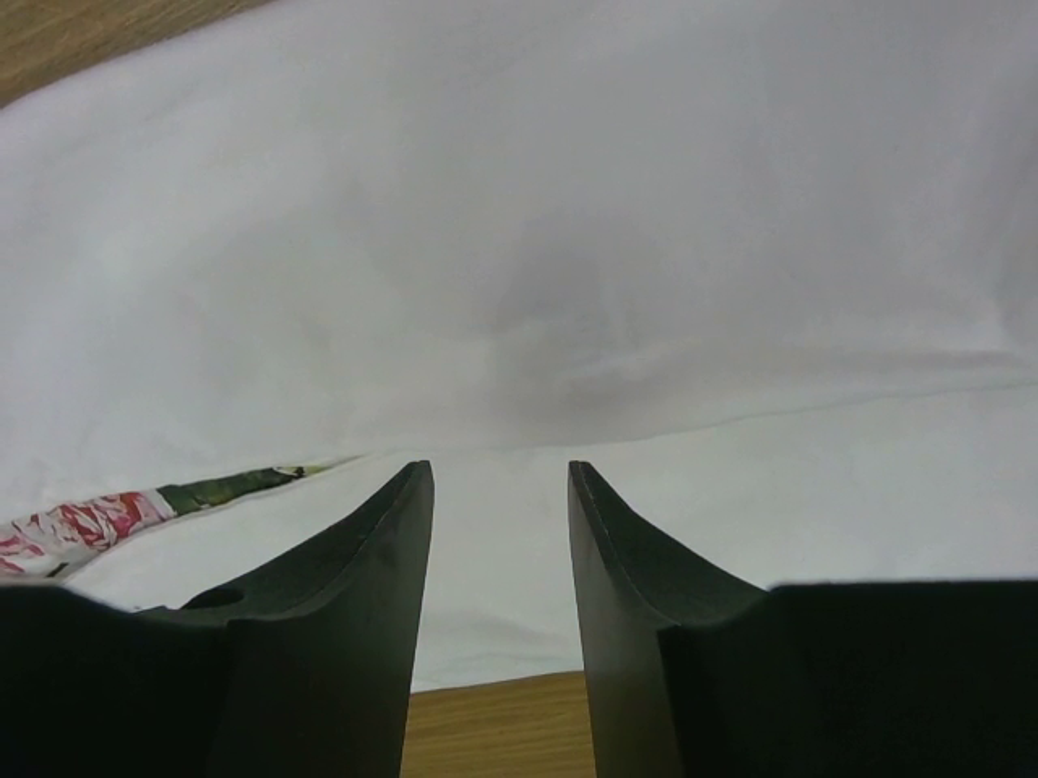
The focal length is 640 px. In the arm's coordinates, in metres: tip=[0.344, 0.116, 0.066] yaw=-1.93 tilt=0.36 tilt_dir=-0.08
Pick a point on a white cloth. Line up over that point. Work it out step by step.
White cloth: pixel (308, 230)
Spot straight below the gripper: (519, 375)
Offset right in the image: about -0.057 m
Offset up in the image: about 0.044 m
Image right, in the arm's axes = (cos(yaw), sin(yaw)) = (cos(-1.93), sin(-1.93)) = (-0.352, -0.936)
Image up, in the arm's axes = (-sin(yaw), cos(yaw)) = (0.936, -0.352)
Move = offset right * image right + offset up * image up = -0.057 * (-0.352, -0.936) + 0.044 * (0.936, -0.352) = (0.061, 0.038) m
Target = tip + move = (0.344, 0.116) + (0.061, 0.038) = (0.405, 0.154) m
Distance to move = sqrt(0.061^2 + 0.038^2) = 0.072 m
Lined up before moving (within 0.02 m)? 0.072 >= 0.02, so no
